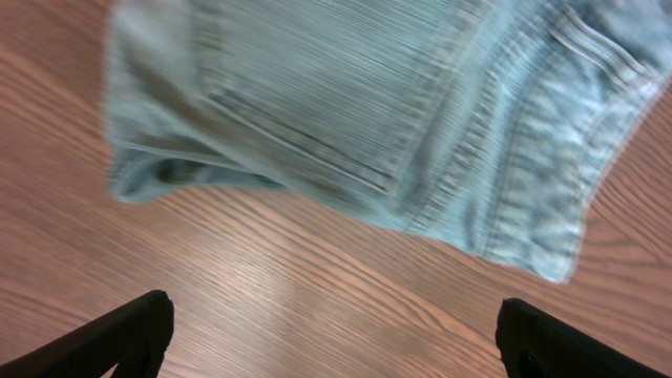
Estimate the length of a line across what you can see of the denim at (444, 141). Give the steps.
True size: about 33.9 cm
Edges: (108, 141), (626, 141)
Size in the image = 626 - 108 = 518 px
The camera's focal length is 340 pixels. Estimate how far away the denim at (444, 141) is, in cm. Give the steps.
Distance = focal length * true size / size in the image = 340 * 33.9 / 518 = 22.3 cm
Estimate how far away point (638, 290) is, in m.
0.26
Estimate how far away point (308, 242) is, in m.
0.25
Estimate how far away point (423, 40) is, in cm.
20.2
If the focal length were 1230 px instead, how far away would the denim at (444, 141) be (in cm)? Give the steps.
Distance = focal length * true size / size in the image = 1230 * 33.9 / 518 = 80.5 cm
